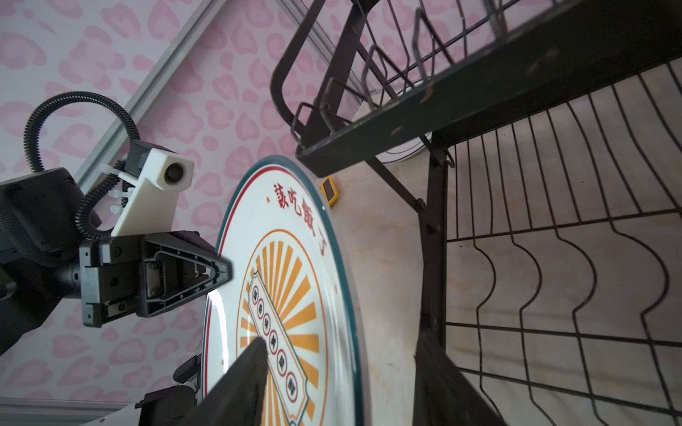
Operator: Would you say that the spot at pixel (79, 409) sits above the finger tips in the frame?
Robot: no
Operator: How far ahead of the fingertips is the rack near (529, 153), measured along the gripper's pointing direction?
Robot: 22.0 centimetres
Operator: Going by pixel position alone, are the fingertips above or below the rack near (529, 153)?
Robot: below
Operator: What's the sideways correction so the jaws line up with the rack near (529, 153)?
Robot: 23.0 centimetres right
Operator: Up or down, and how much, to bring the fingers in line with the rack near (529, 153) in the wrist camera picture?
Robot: 2.1 centimetres up
